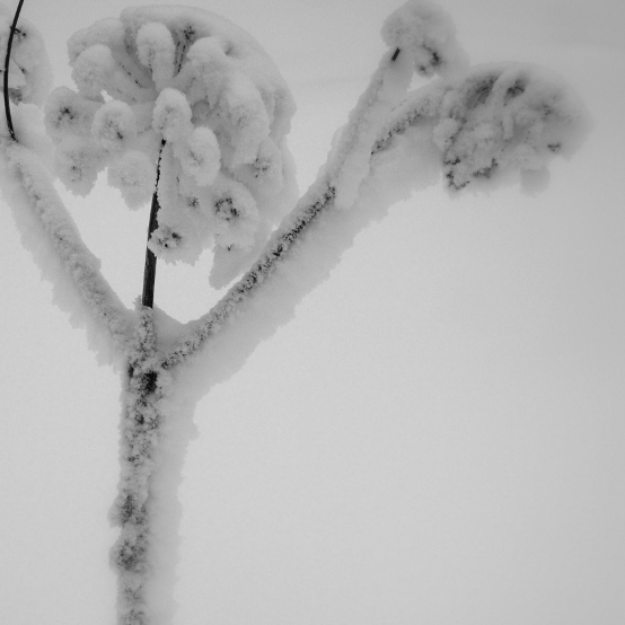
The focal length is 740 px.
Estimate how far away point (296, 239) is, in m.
0.344
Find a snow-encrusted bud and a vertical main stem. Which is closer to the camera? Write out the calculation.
Snow-encrusted bud: at (507, 123), depth ≈ 29.3 cm
Vertical main stem: at (146, 605), depth ≈ 37.7 cm
Comparison: 29.3 < 37.7
Closer to the camera: snow-encrusted bud
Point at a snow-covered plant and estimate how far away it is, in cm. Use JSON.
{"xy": [230, 208], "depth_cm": 32.4}
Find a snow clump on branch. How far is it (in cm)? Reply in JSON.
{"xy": [178, 130], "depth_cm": 31.4}
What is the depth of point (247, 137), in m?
0.314
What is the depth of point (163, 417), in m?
0.373
